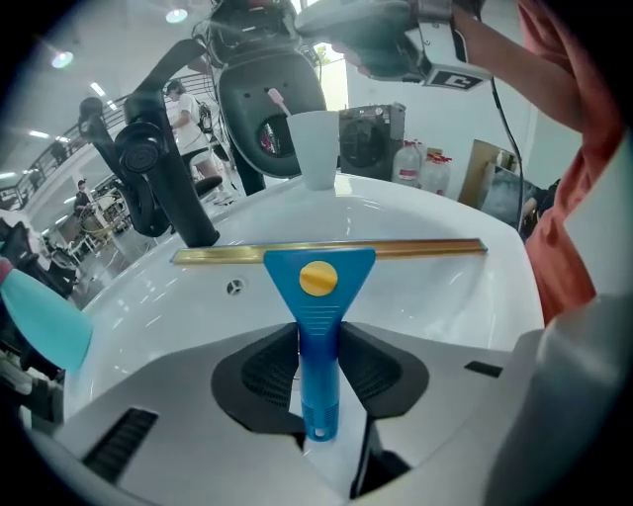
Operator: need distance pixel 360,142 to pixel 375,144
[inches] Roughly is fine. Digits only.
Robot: 7
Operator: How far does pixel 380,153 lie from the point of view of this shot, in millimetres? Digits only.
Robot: 1343
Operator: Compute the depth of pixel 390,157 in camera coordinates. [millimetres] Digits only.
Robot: 1309
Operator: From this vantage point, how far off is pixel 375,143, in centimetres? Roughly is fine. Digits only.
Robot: 131
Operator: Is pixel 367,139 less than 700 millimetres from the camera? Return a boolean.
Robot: false
